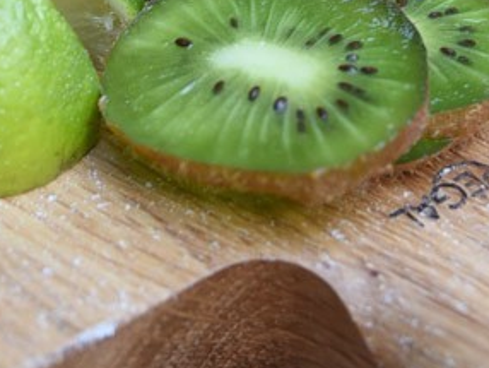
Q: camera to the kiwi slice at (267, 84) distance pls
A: Approx. 405mm
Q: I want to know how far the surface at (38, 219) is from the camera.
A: Approx. 405mm
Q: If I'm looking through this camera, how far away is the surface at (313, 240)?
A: Approx. 405mm
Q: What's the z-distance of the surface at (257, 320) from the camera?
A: Approx. 410mm
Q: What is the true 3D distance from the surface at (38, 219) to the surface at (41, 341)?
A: Approx. 22mm
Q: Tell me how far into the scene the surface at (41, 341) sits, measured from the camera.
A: Approx. 388mm
